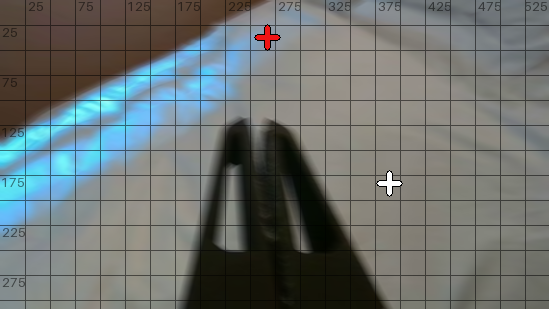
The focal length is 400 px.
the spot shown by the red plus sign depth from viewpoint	112 cm
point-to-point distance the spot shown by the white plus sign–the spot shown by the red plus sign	76 cm
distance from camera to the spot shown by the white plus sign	47 cm
